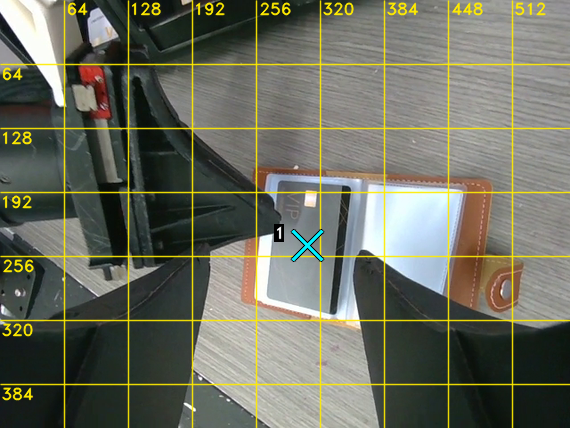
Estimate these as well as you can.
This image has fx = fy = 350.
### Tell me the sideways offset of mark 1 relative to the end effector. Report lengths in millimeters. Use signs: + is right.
17

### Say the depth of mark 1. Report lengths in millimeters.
237

